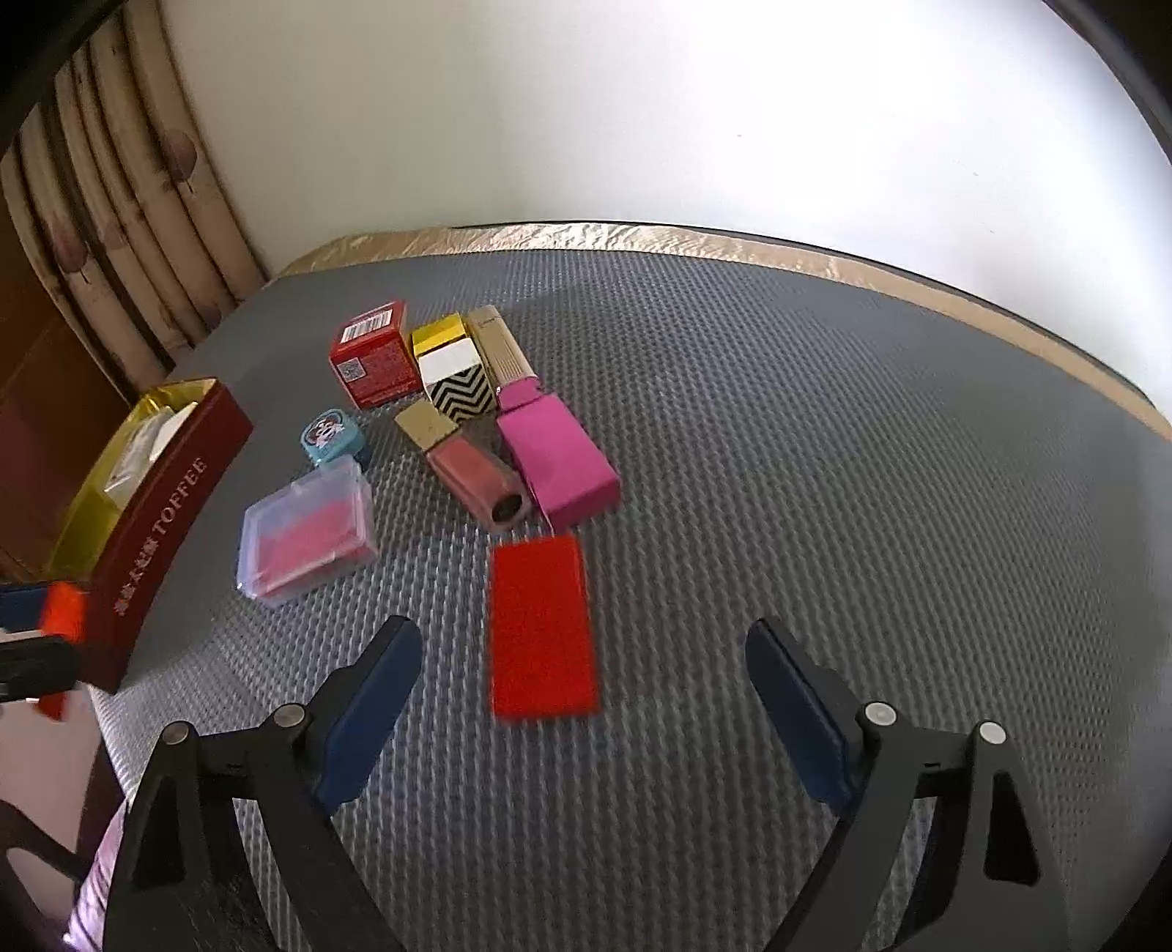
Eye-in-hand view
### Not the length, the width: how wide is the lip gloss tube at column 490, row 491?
0.8 inches

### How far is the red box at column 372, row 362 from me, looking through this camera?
9.0 inches

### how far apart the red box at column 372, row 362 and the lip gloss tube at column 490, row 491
4.9 inches

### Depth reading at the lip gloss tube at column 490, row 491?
6.8 inches

